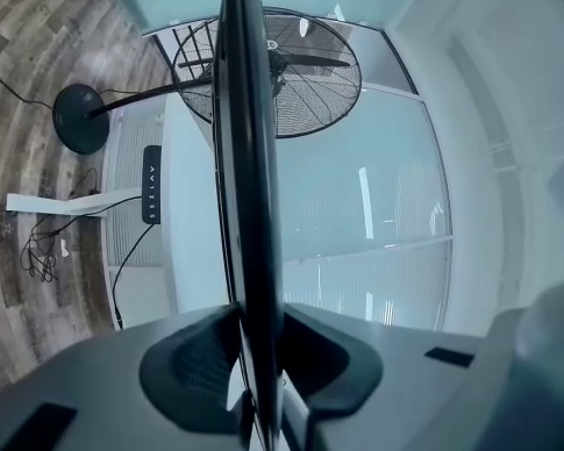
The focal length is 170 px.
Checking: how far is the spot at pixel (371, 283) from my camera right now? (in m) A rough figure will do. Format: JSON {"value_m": 0.97}
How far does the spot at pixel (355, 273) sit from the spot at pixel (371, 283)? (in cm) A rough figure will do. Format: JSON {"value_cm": 13}
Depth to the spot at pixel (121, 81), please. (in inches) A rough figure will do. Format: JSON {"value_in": 28}
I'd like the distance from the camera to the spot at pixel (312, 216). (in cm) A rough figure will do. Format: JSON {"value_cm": 91}
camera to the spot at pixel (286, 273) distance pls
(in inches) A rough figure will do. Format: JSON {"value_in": 35}
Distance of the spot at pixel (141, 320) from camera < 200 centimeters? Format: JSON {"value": true}
